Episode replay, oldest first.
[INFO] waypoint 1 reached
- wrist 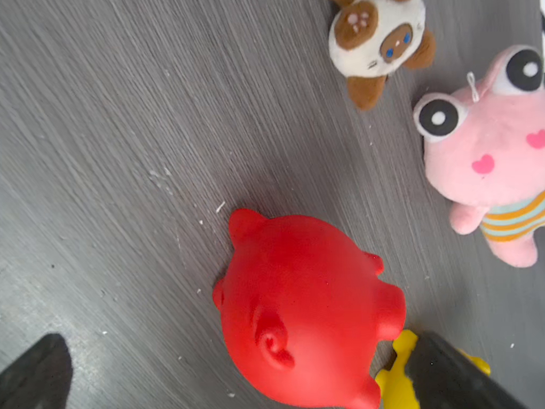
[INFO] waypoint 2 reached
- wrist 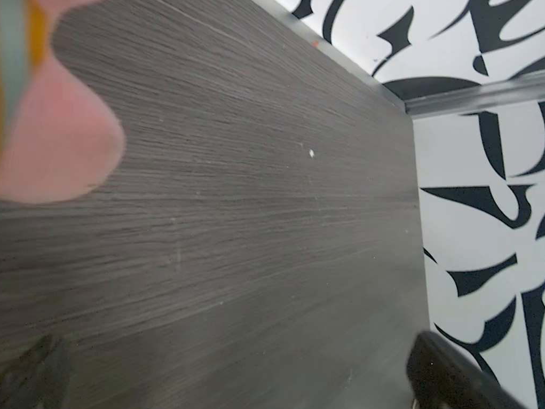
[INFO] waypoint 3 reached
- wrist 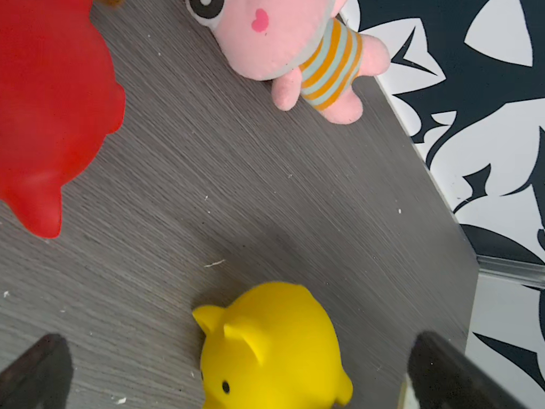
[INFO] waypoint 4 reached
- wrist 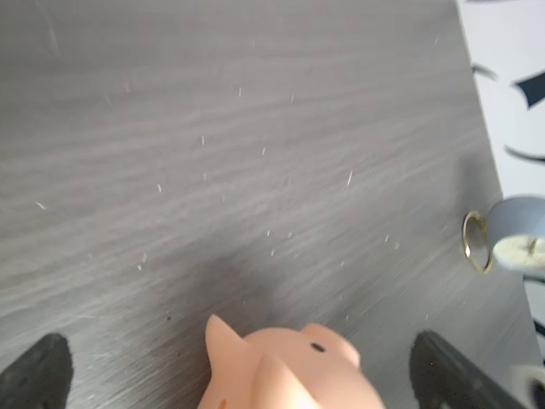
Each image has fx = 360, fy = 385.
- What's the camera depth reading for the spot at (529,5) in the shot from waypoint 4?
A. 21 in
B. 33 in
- A.
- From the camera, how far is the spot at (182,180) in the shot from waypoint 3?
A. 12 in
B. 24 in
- A.
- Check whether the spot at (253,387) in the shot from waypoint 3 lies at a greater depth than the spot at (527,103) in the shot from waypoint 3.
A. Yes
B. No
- B.
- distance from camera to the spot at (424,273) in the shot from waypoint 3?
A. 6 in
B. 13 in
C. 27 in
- C.
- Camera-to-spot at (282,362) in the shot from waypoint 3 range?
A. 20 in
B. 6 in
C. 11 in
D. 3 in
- C.
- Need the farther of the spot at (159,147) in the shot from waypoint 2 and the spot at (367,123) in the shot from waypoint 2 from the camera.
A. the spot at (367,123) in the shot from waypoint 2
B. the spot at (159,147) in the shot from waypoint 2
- A.
